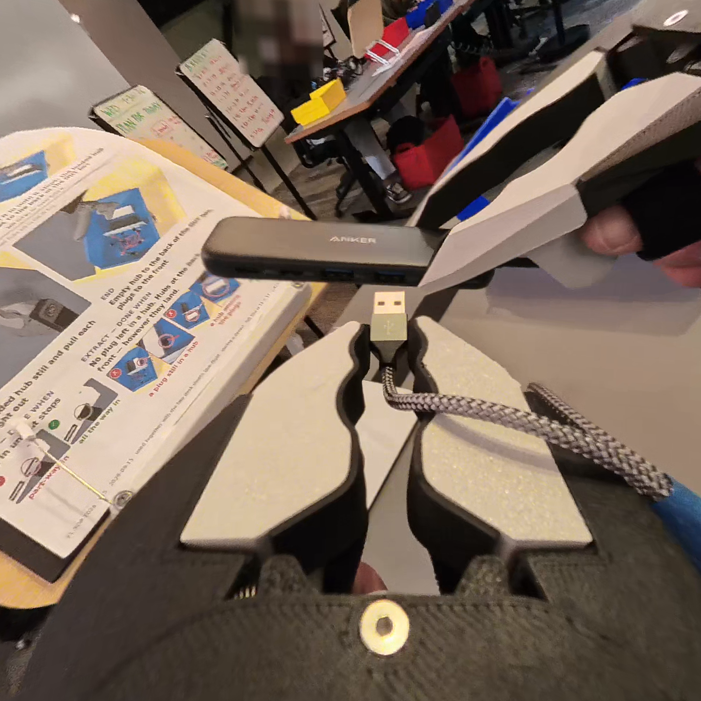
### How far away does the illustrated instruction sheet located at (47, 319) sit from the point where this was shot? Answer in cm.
30.5 cm

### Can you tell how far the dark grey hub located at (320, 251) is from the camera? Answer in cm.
16.1 cm

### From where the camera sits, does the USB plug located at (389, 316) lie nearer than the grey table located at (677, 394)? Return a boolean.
true

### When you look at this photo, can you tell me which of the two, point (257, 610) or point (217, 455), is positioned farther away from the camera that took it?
point (217, 455)

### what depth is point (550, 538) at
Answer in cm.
5.9 cm

